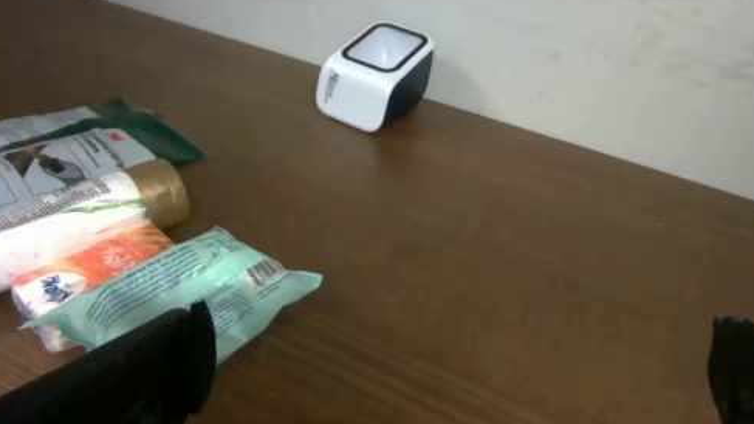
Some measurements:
- If you swept your eyes up from the bottom edge of the picture, which of the cream tube seen at (109,205) or the teal packet seen at (212,270) would you come to first?
- The teal packet
- Is the claim 'the cream tube seen at (109,205) is not on the right side of the photo' correct?
- Yes
- If this picture were projected onto a translucent screen, which side would the cream tube seen at (109,205) be on for someone watching from behind it: right or left?
- Right
